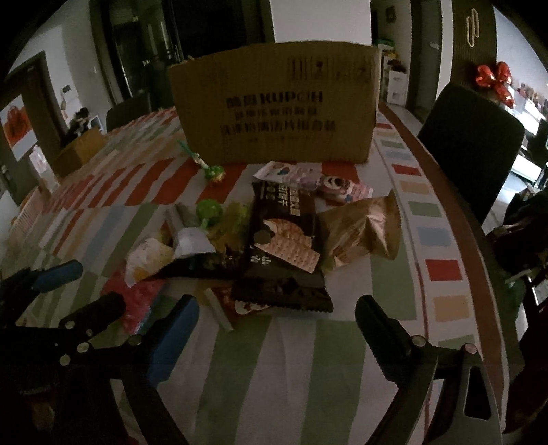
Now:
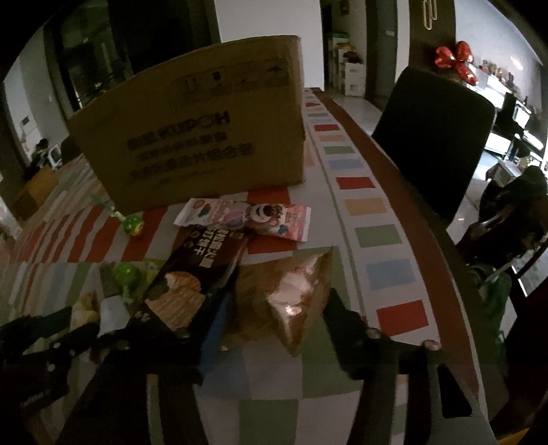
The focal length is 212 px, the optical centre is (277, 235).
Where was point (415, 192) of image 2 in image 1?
[452, 185]
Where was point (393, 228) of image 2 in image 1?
[436, 207]
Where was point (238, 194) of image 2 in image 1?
[313, 164]
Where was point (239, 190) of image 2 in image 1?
[315, 160]
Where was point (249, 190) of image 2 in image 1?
[323, 161]
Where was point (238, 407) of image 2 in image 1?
[315, 328]
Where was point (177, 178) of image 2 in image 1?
[265, 139]
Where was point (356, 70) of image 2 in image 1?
[400, 78]
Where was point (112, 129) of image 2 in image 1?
[214, 85]
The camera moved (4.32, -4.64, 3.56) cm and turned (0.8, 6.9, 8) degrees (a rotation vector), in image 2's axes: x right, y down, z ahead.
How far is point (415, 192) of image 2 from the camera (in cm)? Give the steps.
Match in image 1: (452, 185)
Lens distortion: too large to triangulate
Estimated depth ≈ 19.9 cm
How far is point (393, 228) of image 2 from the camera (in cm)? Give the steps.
Match in image 1: (436, 207)
Lens distortion: too large to triangulate
Estimated depth ≈ 17.2 cm
